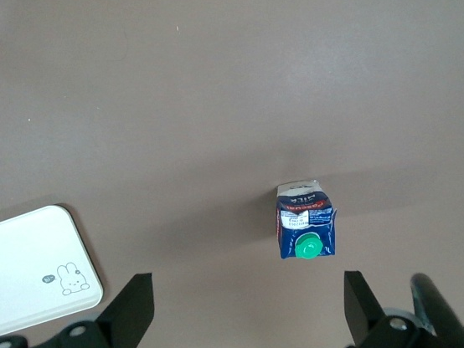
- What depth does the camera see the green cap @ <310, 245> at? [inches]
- It's roughly 15.6 inches from the lens.
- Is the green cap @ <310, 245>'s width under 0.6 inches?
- No.
